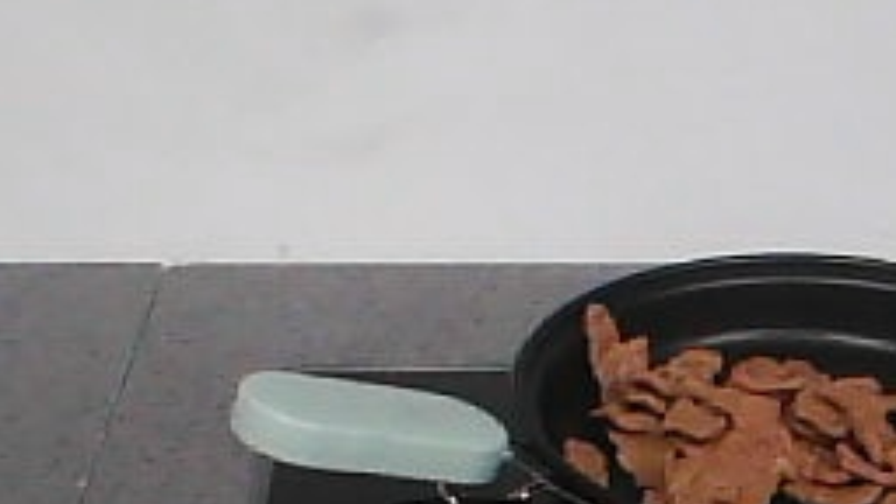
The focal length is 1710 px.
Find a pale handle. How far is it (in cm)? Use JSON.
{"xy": [292, 414], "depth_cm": 36.9}
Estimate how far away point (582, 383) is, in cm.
48.4
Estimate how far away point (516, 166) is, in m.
0.705
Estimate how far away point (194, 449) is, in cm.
58.7
